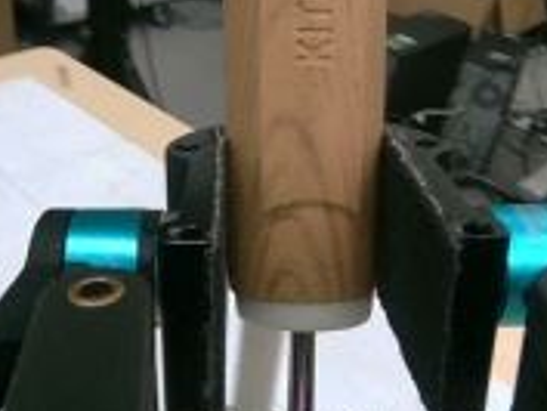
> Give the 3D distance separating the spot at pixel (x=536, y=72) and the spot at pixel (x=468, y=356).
approximately 271.6 centimeters
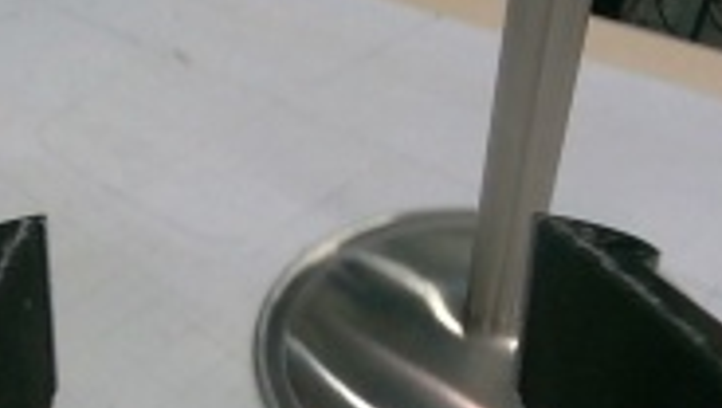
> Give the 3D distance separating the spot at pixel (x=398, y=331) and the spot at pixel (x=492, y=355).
approximately 2.9 centimeters
